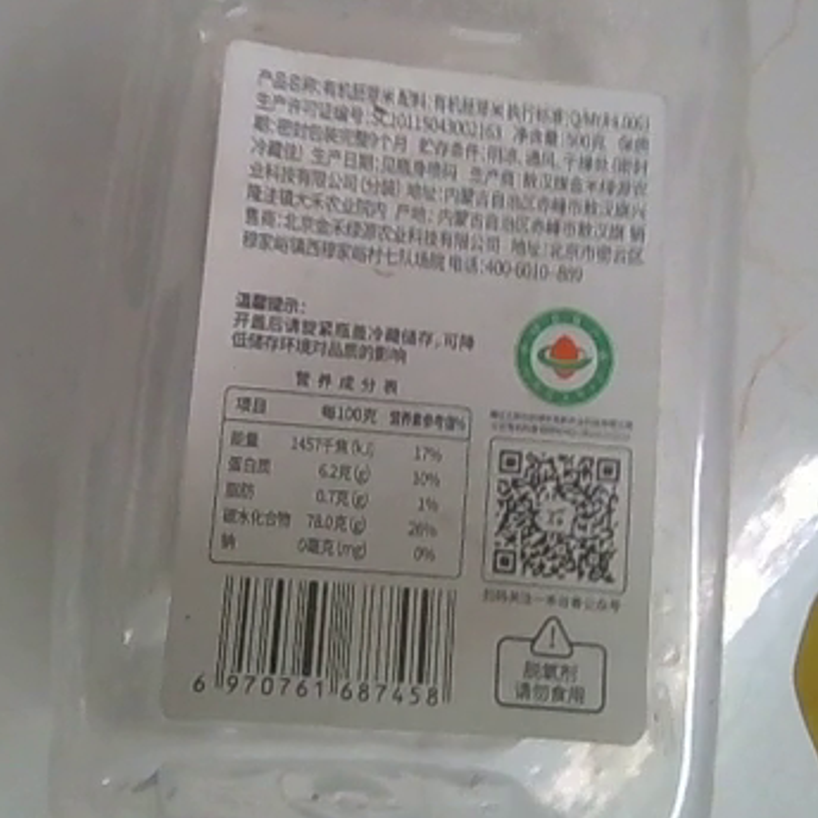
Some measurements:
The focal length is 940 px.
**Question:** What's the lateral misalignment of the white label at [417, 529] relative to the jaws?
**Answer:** right by 0.011m

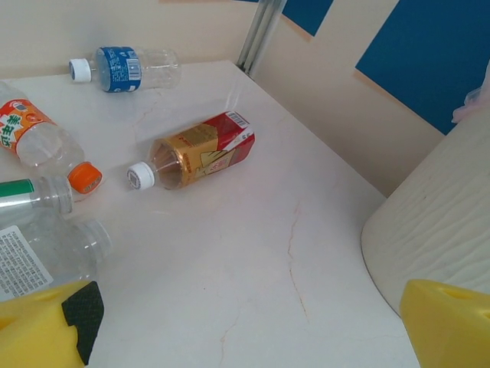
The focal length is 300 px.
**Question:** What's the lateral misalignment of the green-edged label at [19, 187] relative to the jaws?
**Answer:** left by 0.203m

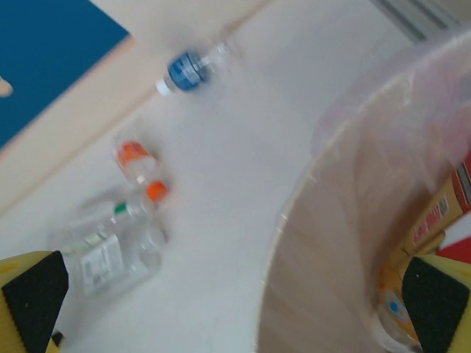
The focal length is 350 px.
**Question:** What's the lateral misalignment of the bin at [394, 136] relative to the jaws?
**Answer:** right by 0.078m

